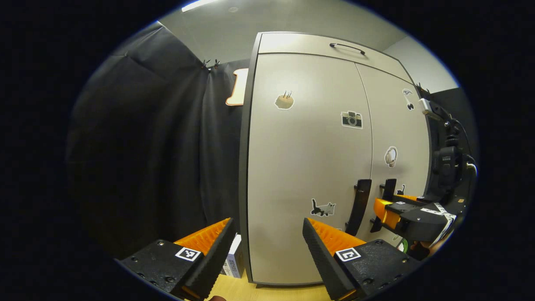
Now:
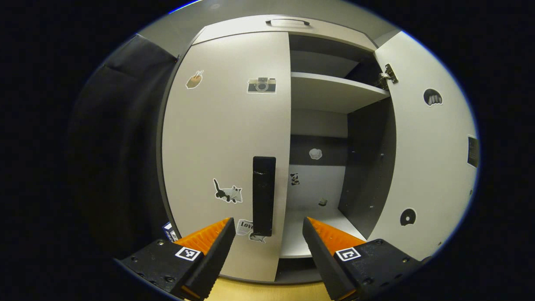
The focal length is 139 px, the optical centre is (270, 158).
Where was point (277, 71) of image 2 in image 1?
[360, 107]
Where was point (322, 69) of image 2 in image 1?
hidden
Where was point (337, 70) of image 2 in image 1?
hidden
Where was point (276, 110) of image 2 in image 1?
[364, 144]
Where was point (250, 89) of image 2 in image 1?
[344, 122]
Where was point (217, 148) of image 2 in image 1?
[319, 172]
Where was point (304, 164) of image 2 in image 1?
hidden
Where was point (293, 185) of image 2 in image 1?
hidden
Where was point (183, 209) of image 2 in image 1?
[267, 229]
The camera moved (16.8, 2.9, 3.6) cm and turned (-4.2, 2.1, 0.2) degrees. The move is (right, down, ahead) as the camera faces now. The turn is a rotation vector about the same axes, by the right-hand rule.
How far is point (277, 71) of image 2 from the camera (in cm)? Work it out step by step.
Match in image 1: (360, 107)
Lens distortion: too large to triangulate
Depth ≈ 19.0 cm
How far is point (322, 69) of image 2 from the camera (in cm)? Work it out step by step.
Match in image 1: hidden, so can't triangulate
Depth ≈ 38.8 cm
